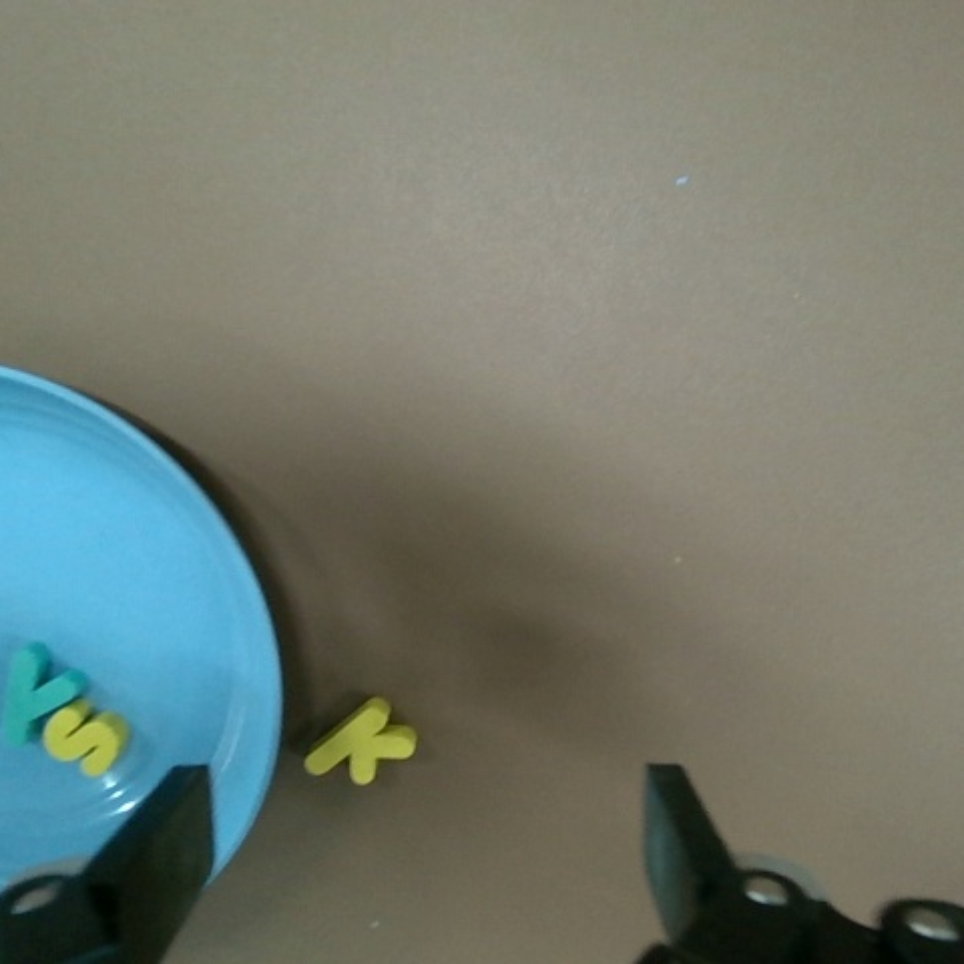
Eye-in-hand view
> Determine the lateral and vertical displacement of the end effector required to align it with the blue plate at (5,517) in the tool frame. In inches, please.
It's 5.7 in left and 1.8 in up.
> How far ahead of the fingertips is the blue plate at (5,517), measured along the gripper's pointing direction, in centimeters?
About 9.2 cm.
